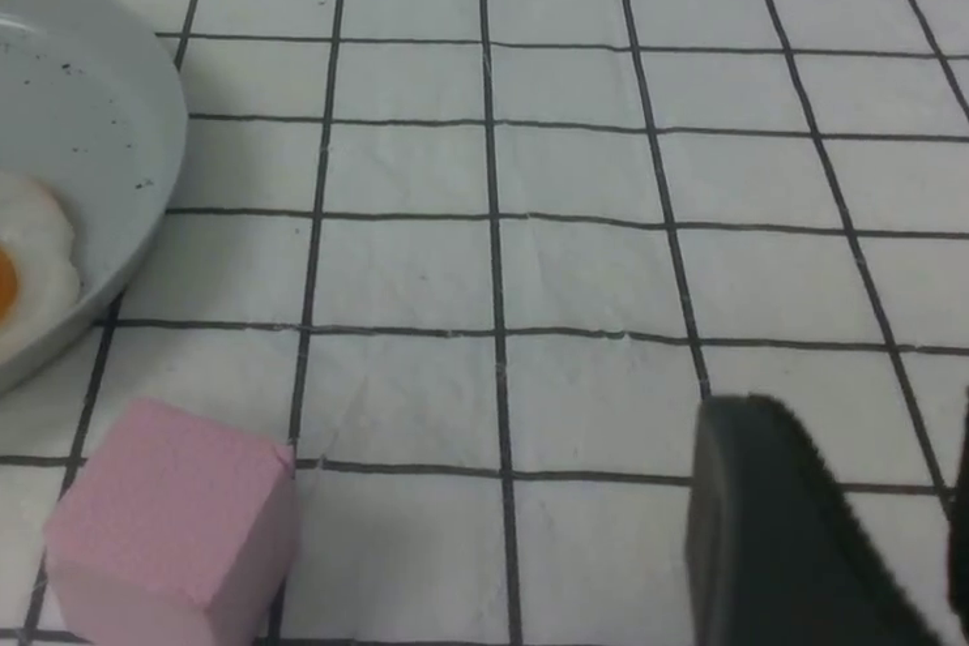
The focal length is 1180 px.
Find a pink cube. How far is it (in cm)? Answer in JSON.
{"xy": [174, 523], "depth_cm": 21.3}
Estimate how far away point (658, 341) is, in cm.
28.9
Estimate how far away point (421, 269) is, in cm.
30.5
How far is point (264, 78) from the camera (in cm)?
35.9
